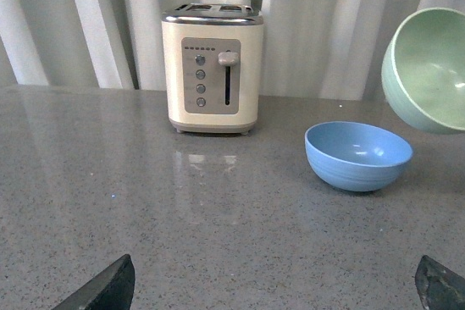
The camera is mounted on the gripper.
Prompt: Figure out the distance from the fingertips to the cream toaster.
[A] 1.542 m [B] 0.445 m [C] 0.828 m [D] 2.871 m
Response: [B]

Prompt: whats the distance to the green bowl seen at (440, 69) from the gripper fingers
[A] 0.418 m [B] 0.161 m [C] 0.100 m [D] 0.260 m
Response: [A]

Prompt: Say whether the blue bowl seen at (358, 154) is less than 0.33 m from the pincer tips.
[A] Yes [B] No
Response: [B]

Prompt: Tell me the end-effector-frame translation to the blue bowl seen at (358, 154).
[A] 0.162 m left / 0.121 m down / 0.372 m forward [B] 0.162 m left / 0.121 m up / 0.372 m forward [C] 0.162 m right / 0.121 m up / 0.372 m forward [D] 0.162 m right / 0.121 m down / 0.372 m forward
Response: [D]

